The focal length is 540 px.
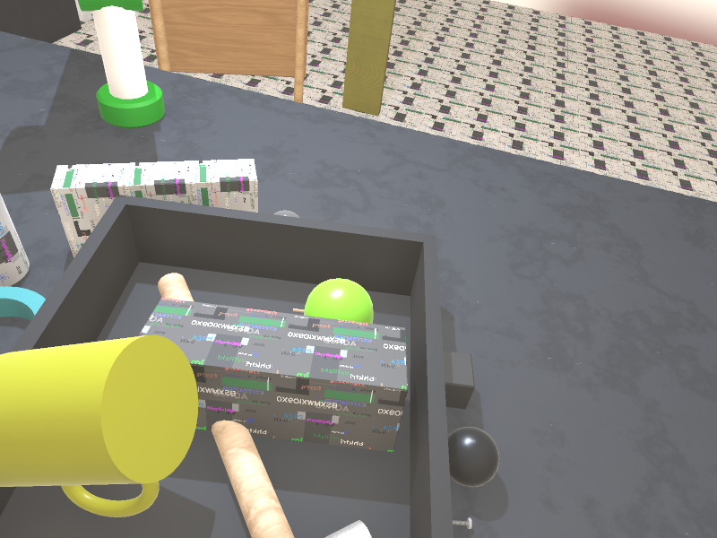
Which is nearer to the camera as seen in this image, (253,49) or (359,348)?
(359,348)

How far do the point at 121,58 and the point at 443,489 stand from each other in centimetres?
63.2

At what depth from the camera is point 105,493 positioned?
1.236ft

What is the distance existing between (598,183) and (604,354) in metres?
0.320

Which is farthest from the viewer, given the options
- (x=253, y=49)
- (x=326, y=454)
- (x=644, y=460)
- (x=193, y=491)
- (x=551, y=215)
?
(x=253, y=49)

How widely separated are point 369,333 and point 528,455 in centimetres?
16.4

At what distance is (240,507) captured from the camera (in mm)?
366

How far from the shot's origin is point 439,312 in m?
0.437

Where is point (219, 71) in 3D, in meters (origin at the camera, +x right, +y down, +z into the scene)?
(-0.405, -0.574, 1.571)

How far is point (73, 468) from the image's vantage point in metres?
0.291

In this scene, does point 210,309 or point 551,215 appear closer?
point 210,309

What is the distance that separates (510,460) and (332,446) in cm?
14.2

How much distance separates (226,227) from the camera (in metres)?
0.504

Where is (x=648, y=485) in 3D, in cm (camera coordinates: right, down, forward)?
(22.9, 17.1, 42.8)

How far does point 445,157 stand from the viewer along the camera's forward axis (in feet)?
2.491

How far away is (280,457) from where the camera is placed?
0.409 meters

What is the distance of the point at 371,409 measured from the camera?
385 mm

